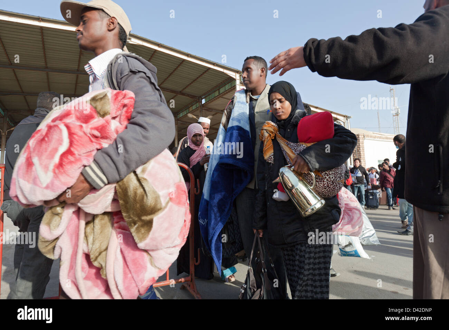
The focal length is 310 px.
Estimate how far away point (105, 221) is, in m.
1.141
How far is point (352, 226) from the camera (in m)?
2.749
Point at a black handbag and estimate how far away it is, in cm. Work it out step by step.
Position in the image: (260, 276)
Endpoints: (256, 231), (263, 298)
Size in pixels = √((263 − 256)² + (298 − 231)²) = 67 px
Physical size ≈ 42.1 cm
Depth = focal length × physical size ÷ size in pixels = 310 × 42.1 ÷ 67 = 194.8 cm
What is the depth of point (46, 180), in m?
0.998
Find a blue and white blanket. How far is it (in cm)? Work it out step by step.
Position in the image: (226, 175)
Endpoints: (217, 267), (244, 89)
Size in pixels = √((244 − 217)² + (267 − 89)²) = 180 px
Physical size ≈ 128.0 cm
Depth = focal length × physical size ÷ size in pixels = 310 × 128.0 ÷ 180 = 220.4 cm
